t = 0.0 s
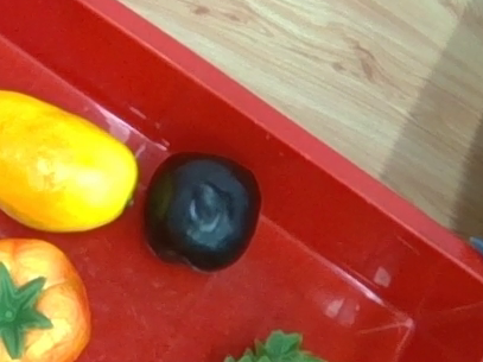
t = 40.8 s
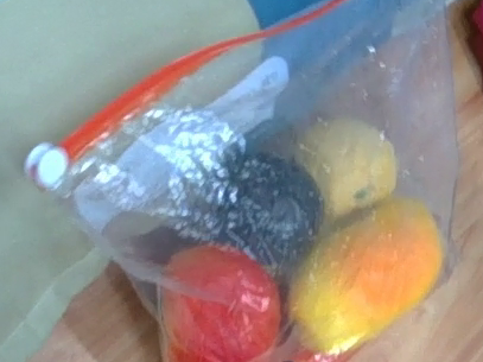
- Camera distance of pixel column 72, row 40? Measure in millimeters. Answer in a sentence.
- Its depth is about 352 mm.
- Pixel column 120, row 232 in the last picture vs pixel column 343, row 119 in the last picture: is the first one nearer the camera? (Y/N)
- Y.
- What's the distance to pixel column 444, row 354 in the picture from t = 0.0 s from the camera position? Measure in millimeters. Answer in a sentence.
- It's 451 mm away.
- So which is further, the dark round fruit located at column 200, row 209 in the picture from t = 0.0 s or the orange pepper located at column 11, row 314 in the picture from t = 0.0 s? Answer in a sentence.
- It's the dark round fruit.
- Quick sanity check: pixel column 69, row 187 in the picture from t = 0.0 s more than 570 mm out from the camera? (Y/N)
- N.
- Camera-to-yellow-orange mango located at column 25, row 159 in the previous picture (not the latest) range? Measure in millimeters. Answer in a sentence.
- I'd say 387 mm.
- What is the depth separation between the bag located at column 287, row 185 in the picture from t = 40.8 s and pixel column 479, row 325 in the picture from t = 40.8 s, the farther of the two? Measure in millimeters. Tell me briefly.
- Around 164 mm, I think.
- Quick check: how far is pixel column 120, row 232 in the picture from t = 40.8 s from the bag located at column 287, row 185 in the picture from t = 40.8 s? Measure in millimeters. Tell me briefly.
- Close to 108 mm.
